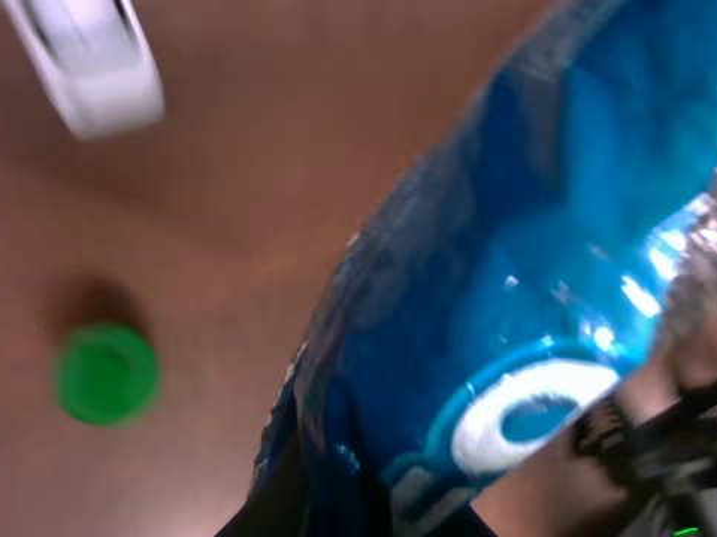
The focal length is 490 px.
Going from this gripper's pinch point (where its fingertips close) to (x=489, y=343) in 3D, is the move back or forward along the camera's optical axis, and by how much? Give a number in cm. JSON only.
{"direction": "back", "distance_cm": 3.9}

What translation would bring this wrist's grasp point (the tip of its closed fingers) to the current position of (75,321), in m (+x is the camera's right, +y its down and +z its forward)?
(-0.231, 0.010, 0.298)

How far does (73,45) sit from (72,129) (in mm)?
79

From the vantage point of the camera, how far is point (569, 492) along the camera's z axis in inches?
20.80

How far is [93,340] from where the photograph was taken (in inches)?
12.61

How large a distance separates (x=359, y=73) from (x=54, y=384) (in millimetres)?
441

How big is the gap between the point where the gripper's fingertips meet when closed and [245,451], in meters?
0.36

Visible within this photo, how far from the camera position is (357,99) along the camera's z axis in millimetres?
554

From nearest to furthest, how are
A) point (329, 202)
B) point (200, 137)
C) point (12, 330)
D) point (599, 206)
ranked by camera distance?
point (599, 206), point (12, 330), point (200, 137), point (329, 202)

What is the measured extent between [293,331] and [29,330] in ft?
0.71

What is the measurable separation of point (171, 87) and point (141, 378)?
0.29m

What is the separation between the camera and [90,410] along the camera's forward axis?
1.019 ft

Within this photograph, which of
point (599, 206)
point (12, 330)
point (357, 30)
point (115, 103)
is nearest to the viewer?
point (599, 206)

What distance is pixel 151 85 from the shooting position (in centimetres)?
42.3

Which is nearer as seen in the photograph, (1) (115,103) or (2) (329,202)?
(1) (115,103)

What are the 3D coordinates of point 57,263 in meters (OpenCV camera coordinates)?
(-0.252, -0.004, 0.398)

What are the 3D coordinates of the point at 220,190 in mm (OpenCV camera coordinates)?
(-134, -76, 466)

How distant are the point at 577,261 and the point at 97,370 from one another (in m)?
0.34

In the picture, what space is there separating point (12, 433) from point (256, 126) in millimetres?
343

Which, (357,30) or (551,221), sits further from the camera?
(357,30)

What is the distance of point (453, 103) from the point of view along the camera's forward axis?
608mm

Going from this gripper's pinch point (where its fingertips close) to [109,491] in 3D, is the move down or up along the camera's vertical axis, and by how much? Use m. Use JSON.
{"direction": "down", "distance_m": 0.142}

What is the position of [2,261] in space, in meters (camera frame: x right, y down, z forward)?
(-0.288, -0.005, 0.383)

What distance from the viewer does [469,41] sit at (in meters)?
0.65

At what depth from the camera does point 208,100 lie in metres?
0.48

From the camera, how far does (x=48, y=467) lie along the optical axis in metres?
0.36
